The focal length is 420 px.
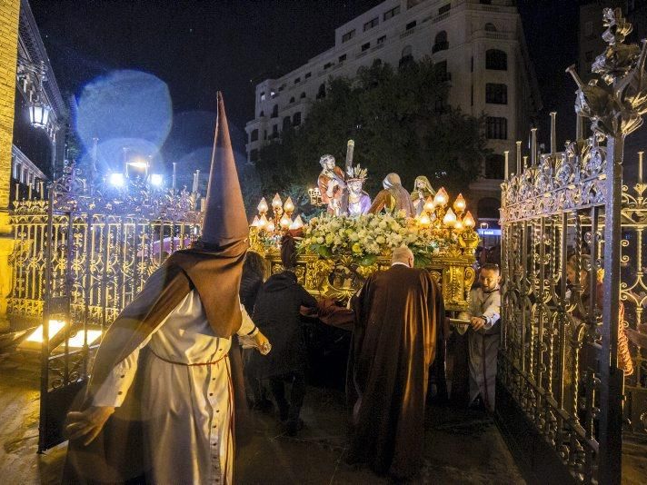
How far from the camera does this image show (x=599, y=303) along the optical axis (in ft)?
18.8

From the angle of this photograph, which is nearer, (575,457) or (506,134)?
(575,457)

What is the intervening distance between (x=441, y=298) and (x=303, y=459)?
2.19 metres

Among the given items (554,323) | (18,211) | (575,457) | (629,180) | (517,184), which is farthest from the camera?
(629,180)

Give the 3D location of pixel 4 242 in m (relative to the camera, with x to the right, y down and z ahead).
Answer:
(-6.46, -0.01, 8.44)

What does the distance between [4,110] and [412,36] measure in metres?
34.0

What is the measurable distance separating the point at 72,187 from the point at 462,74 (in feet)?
106

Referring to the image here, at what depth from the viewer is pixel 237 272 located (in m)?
2.85

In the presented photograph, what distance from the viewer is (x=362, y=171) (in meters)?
7.02

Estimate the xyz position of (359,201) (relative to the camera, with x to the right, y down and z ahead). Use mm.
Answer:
(587, -680, 6917)

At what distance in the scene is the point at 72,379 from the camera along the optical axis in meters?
4.96

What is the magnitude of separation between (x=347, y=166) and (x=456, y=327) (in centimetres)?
304

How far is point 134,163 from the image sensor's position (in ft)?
45.3

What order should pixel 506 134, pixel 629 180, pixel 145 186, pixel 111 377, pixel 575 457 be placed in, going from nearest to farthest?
pixel 111 377 → pixel 575 457 → pixel 145 186 → pixel 629 180 → pixel 506 134

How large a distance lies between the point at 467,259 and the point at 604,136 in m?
3.02

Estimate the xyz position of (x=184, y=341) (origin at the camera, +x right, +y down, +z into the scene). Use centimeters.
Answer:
(-90, 64, 271)

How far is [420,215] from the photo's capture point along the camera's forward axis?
644 centimetres

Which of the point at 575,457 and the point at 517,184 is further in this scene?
the point at 517,184

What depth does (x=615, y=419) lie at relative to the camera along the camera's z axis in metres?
2.71

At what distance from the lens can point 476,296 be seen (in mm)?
5840

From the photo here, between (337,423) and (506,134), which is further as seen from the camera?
(506,134)

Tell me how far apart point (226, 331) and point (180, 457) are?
2.61 ft

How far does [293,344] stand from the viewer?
4.86 metres
